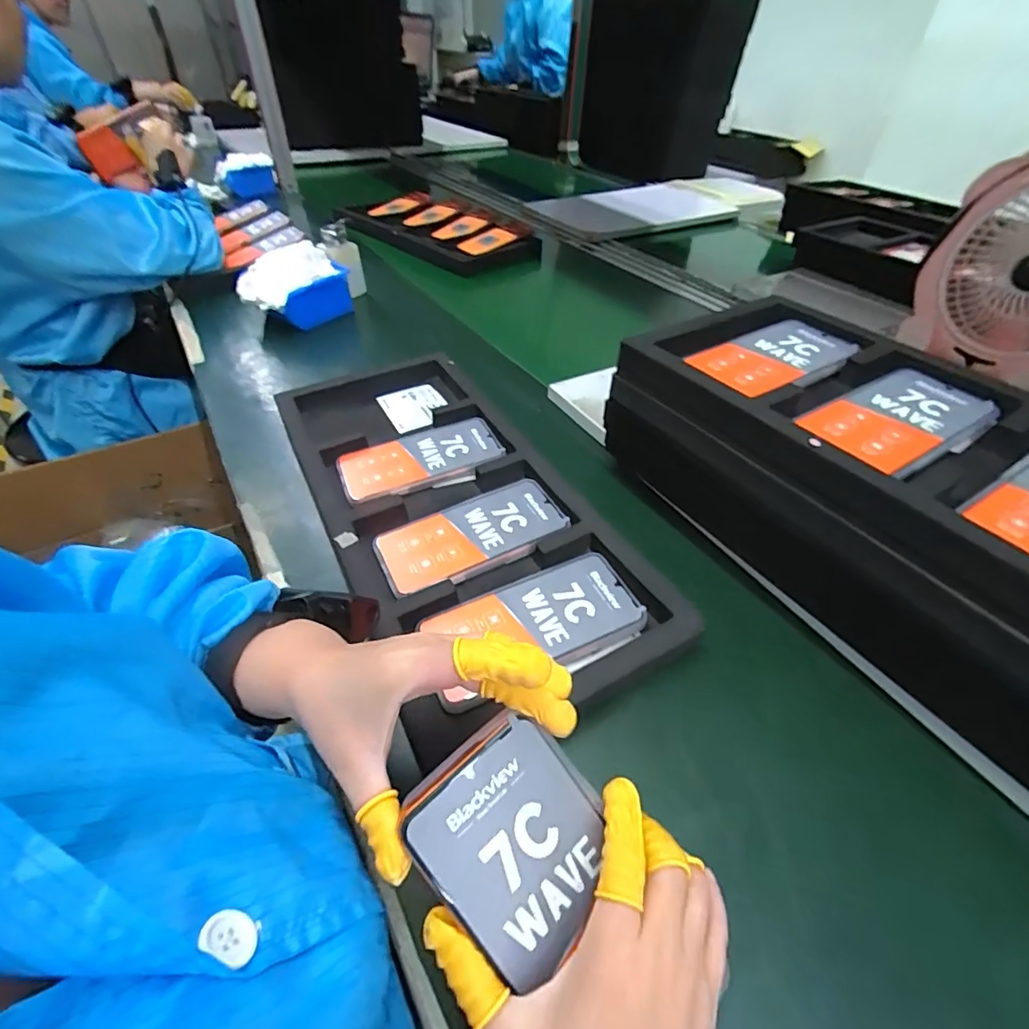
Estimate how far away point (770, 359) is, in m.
0.441
